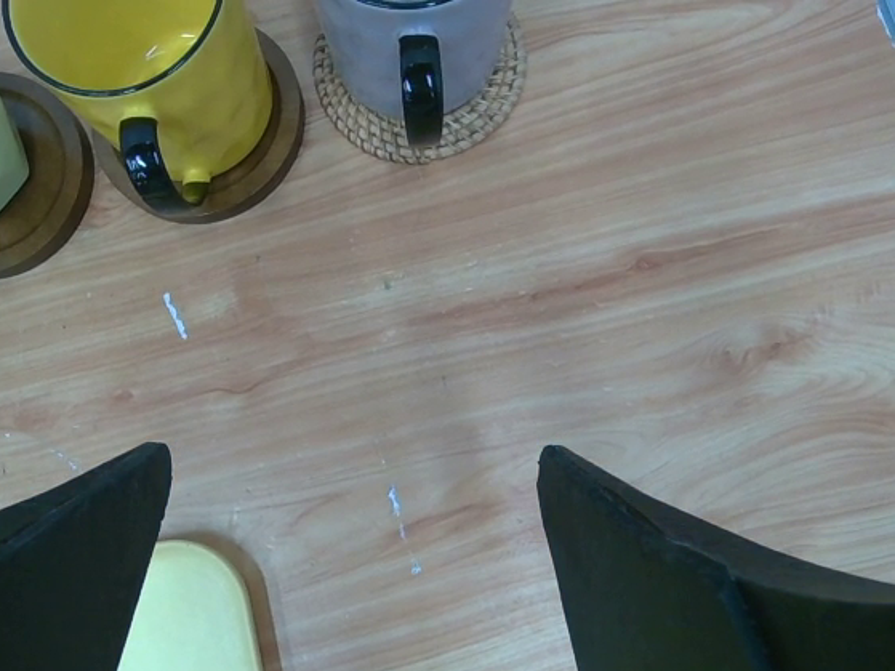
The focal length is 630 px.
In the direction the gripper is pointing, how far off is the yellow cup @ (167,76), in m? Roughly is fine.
approx. 0.15 metres

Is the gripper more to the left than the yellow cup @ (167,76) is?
no

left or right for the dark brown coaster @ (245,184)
left

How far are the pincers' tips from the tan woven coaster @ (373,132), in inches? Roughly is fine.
approx. 9 inches

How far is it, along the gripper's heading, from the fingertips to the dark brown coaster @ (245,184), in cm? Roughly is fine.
approx. 19 centimetres

